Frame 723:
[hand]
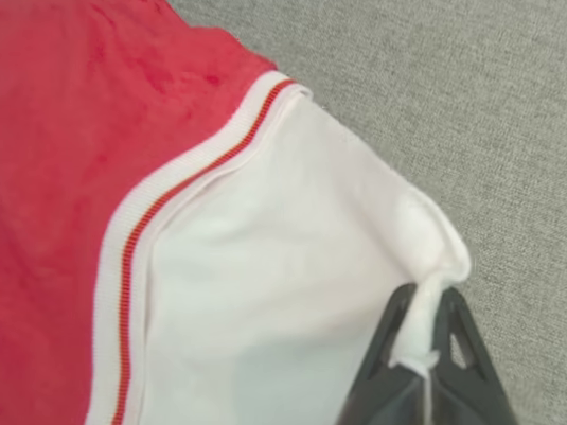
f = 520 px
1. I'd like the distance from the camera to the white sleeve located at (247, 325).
The distance between the lens and the white sleeve located at (247, 325) is 6 inches.
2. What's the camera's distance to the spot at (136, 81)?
The spot at (136, 81) has a depth from the camera of 8 inches.
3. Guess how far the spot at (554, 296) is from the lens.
The camera sees the spot at (554, 296) at a depth of 7 inches.
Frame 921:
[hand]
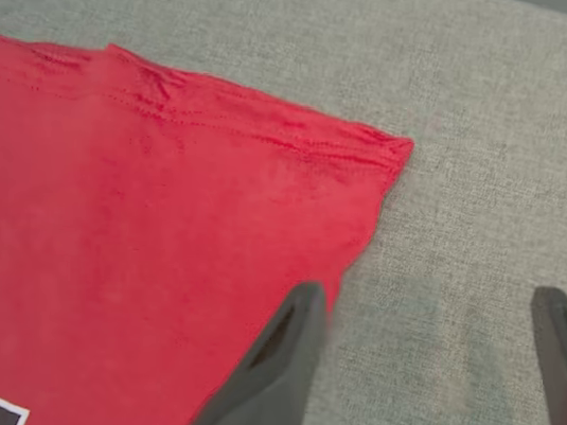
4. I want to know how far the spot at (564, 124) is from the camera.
The photo places the spot at (564, 124) at a depth of 8 inches.
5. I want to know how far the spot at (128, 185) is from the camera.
Seen from the camera, the spot at (128, 185) lies at a depth of 9 inches.
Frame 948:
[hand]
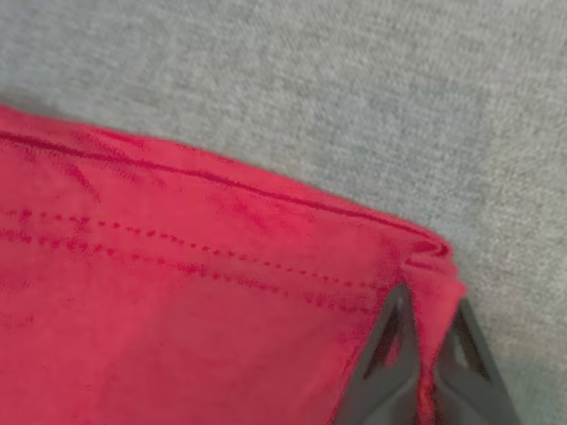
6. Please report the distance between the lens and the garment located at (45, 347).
Looking through the camera, the garment located at (45, 347) is about 4 inches away.
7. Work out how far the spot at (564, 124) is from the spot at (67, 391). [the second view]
The spot at (67, 391) lies at a distance from the spot at (564, 124) of about 9 inches.
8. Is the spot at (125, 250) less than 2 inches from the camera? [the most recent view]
Nope
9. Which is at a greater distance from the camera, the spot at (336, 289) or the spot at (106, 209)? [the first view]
In terms of distance to the camera, between the spot at (336, 289) and the spot at (106, 209) the larger belongs to the spot at (106, 209).
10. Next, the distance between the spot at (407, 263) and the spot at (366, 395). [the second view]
The spot at (366, 395) lies at a distance from the spot at (407, 263) of about 2 inches.
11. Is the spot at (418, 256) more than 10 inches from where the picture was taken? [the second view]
Nope
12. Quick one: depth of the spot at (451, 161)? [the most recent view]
From the lens, the spot at (451, 161) is about 4 inches away.
